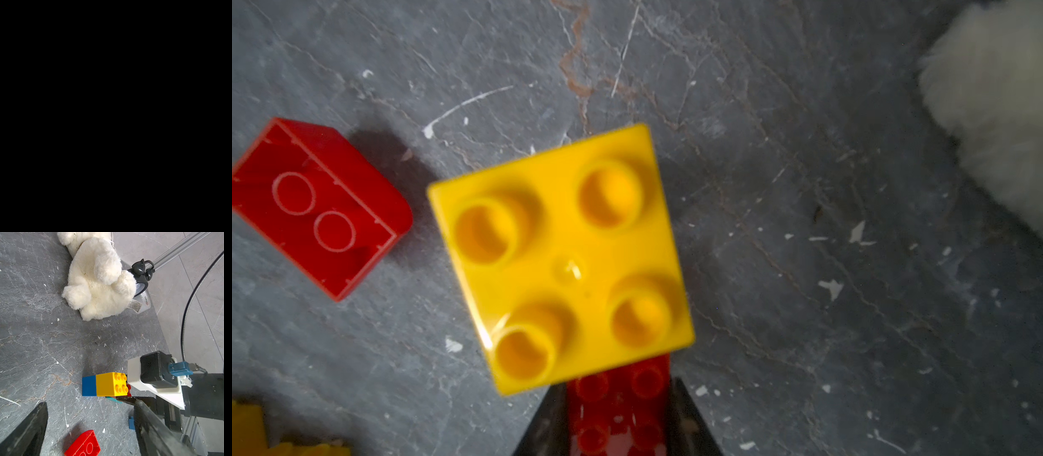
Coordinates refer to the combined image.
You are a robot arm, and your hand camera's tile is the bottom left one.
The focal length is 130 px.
Which is more close to camera, the sewn tag at pixel (134, 305) or the point at (41, 264)? point at (41, 264)
Which is more close to camera, the point at (182, 287) or the point at (48, 277)? point at (48, 277)
Which is more close to camera, the point at (206, 364) or the point at (99, 289)? point at (99, 289)
Range to the point at (113, 417)? Measure in centimetres. Number only. 27.7
